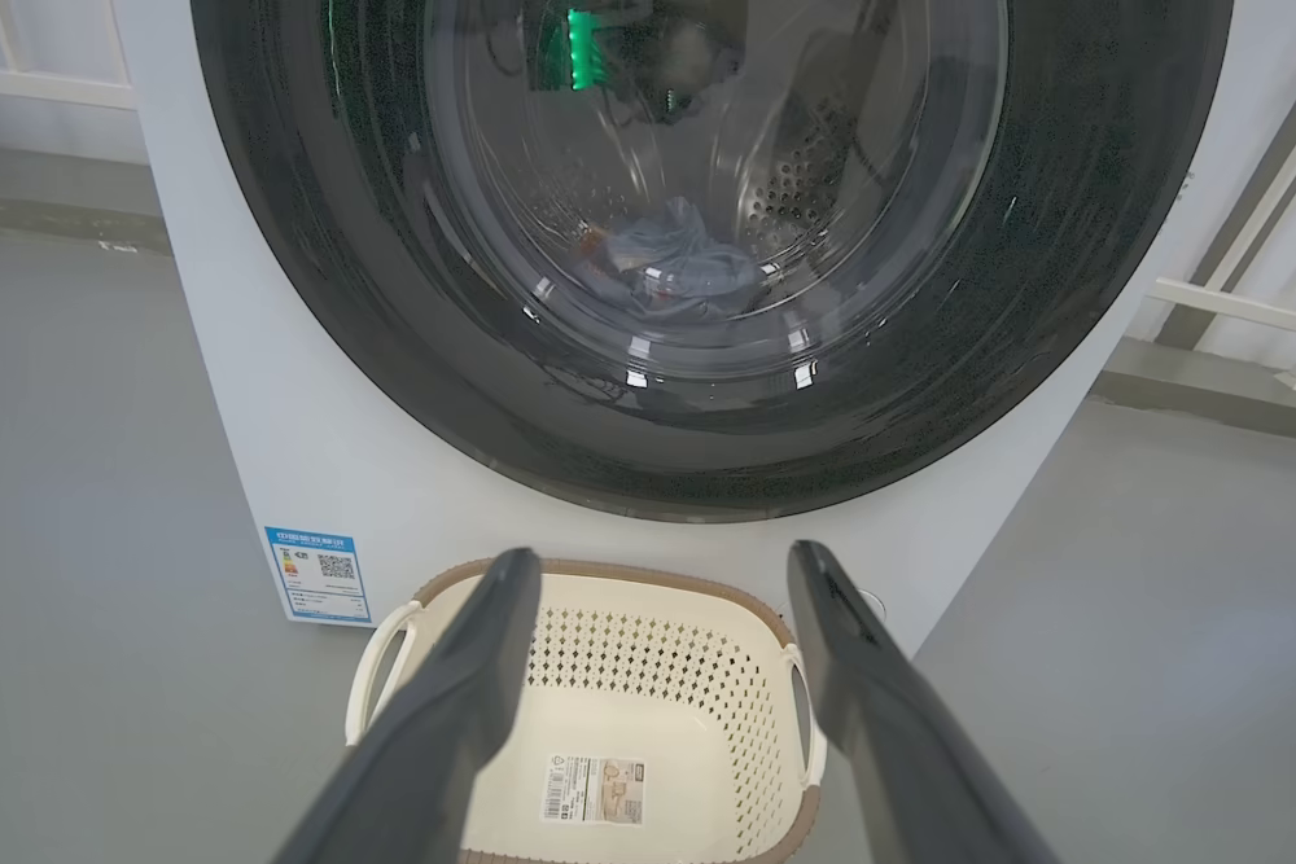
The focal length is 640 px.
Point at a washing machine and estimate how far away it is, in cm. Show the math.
Position in the image: (647, 351)
Endpoints: (195, 325), (1122, 325)
Size in pixels = 1122 - 195 = 927 px
Real size: about 59.0 cm
Depth = focal length * real size / size in pixels = 640 * 59.0 / 927 = 40.7 cm
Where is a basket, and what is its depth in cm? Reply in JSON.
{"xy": [659, 707], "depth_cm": 57.0}
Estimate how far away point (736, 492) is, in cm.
43.8
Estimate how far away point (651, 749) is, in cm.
54.1
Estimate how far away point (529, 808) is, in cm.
48.6
